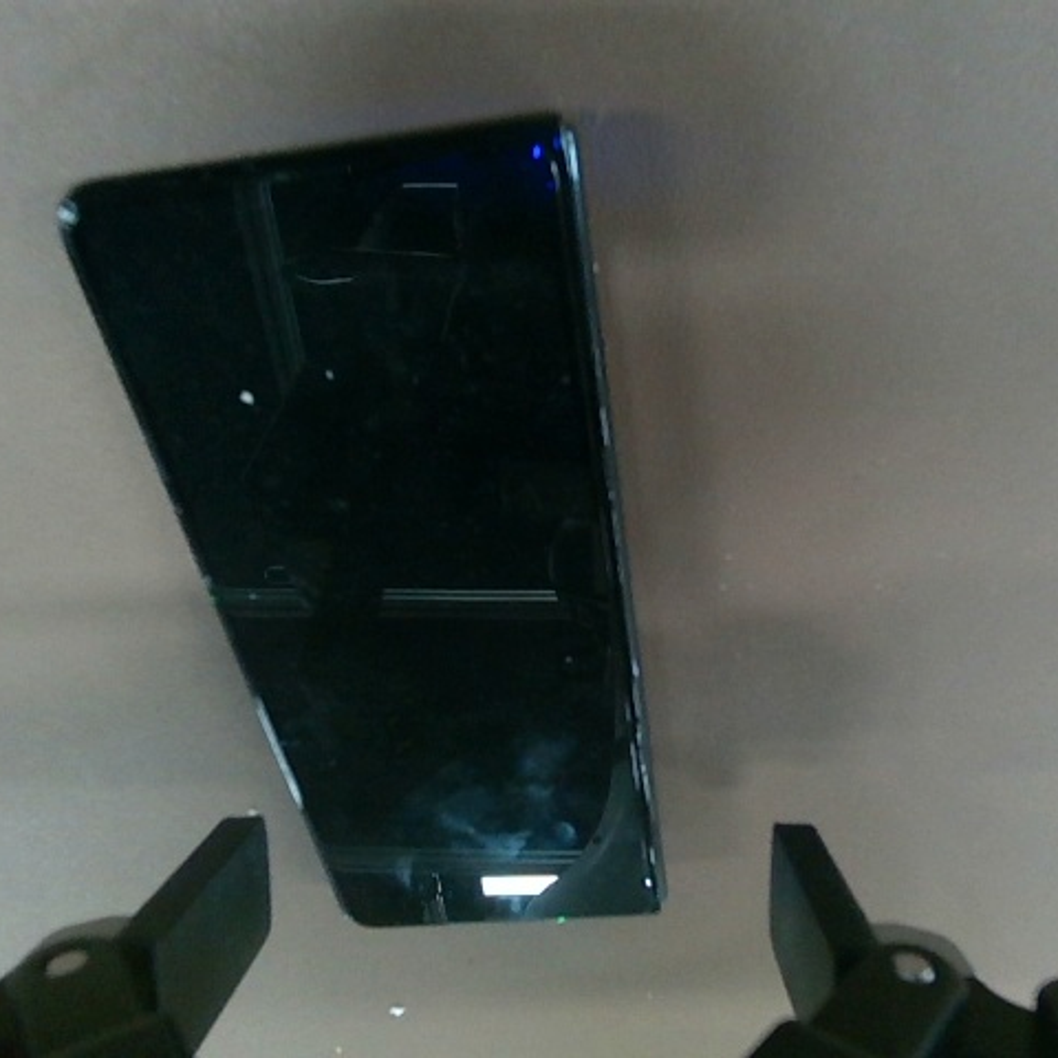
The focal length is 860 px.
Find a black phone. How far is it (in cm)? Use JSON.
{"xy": [351, 331], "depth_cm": 11.6}
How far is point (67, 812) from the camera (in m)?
0.195
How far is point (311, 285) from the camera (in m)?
0.113
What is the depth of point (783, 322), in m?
0.134
